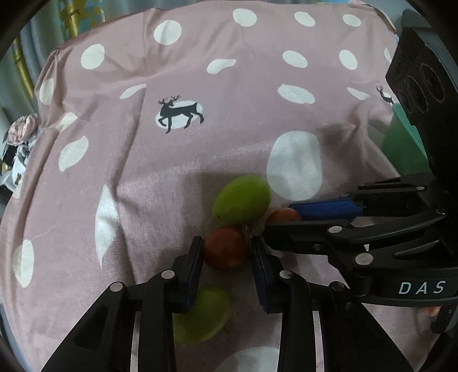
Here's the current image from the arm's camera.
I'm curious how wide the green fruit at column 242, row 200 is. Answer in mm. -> 47 millimeters
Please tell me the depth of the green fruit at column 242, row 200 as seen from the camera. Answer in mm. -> 118 millimeters
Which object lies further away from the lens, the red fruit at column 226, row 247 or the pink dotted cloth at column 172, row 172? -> The pink dotted cloth
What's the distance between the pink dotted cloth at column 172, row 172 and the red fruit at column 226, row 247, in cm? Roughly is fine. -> 7 centimeters
